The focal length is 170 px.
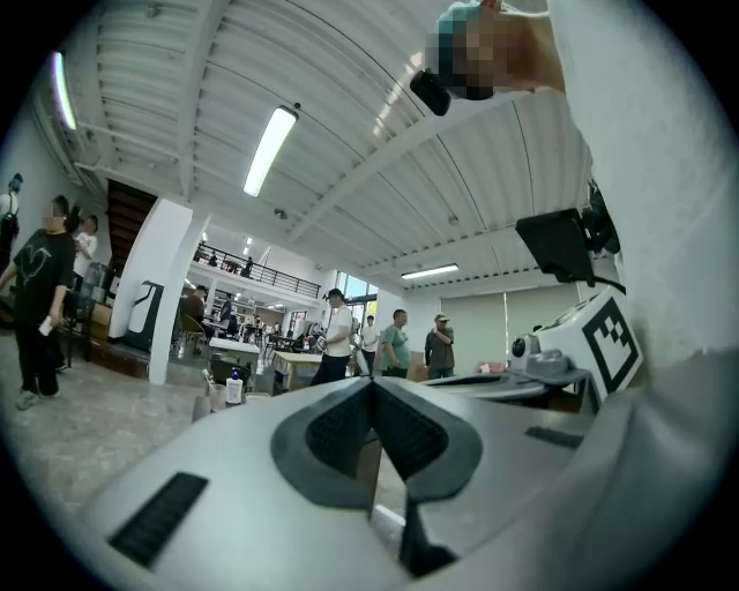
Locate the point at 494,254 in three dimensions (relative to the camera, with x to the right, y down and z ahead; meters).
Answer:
(2.029, -0.646, 2.484)

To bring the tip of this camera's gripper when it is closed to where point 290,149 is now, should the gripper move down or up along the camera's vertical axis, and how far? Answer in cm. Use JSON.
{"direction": "up", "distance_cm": 142.6}

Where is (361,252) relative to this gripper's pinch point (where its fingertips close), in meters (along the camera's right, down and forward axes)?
(-0.170, -0.794, 2.936)

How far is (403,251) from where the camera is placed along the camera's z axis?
9.412 feet

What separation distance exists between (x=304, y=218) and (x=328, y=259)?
3.433ft

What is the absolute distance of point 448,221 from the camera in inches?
80.64

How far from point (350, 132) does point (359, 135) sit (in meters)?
0.08

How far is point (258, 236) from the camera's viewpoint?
7.602ft

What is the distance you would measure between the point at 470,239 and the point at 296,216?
2525 mm

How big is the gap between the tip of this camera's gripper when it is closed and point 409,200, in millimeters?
2099

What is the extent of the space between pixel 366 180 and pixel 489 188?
1299 millimetres

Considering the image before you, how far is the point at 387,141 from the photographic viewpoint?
1.21 metres

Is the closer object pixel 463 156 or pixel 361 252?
pixel 463 156

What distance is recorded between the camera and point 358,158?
1.40m

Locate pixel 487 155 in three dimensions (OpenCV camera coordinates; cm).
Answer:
(103.6, -123.3, 113.2)

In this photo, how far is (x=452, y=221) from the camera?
2008mm

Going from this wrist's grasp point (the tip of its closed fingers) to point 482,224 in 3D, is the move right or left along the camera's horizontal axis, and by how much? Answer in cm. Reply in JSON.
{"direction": "right", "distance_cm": 144.3}

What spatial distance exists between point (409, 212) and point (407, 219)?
0.13m

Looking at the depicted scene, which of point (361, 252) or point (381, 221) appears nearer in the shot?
point (381, 221)

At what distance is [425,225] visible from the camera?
220.9cm

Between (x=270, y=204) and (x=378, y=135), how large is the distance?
168.3cm

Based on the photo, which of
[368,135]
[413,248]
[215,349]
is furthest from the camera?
[413,248]

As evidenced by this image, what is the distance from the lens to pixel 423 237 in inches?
96.27

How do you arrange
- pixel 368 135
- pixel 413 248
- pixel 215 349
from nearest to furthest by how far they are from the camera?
pixel 368 135 → pixel 215 349 → pixel 413 248

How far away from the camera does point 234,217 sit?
6.736 feet

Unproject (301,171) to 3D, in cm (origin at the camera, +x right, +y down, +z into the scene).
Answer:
(-72.8, -129.2, 154.8)

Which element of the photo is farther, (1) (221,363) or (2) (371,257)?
(2) (371,257)
